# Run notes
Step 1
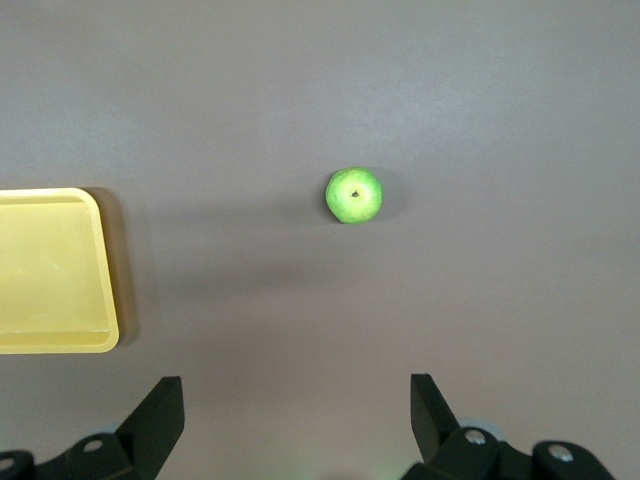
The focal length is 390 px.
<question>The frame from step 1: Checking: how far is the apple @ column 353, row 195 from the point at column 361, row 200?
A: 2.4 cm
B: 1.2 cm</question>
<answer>B</answer>
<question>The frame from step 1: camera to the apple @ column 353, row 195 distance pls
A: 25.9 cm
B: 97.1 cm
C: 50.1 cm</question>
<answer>C</answer>
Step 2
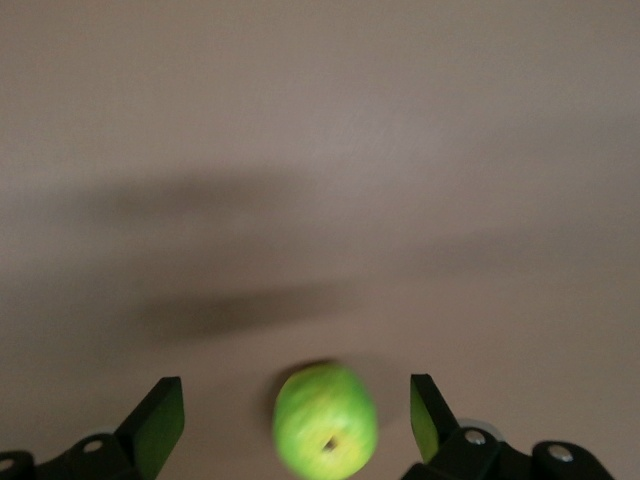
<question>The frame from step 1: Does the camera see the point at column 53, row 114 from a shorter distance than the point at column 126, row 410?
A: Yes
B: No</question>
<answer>A</answer>
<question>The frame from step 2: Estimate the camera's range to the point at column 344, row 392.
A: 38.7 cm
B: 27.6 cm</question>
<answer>B</answer>
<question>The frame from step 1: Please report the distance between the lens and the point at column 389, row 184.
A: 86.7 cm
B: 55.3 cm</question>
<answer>B</answer>
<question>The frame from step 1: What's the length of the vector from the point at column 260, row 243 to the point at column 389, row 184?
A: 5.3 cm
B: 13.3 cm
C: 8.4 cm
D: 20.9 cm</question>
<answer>D</answer>
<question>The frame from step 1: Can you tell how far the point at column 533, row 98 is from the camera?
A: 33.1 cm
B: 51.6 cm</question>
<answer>B</answer>
